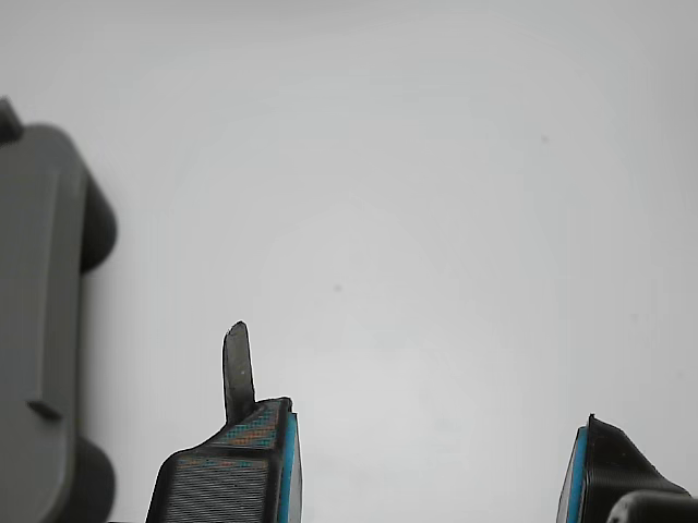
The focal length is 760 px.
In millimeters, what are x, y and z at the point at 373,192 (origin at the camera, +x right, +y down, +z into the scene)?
(5, -37, 322)

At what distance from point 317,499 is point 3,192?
0.178 metres

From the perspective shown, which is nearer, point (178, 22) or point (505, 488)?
point (505, 488)

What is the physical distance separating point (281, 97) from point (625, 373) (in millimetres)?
200

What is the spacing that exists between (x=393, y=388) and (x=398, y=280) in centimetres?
4.5

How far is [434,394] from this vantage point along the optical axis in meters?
0.282

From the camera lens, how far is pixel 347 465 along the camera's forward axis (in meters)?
0.272

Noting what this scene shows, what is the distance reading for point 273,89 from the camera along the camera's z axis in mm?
350

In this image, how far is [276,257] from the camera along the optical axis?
31.0 cm

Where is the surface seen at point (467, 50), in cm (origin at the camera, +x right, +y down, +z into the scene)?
(5.3, -11.4, 35.6)

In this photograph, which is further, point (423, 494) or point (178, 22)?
point (178, 22)

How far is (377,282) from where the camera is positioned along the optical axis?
0.303 metres

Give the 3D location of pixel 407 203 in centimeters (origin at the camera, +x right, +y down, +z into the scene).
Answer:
(1.9, -3.2, 31.9)

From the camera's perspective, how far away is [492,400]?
0.280 metres

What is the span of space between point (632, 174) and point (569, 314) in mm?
79

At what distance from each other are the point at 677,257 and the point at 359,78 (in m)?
0.171

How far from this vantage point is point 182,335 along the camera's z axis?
0.976 feet

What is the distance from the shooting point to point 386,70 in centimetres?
35.2

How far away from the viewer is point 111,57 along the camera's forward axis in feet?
1.208
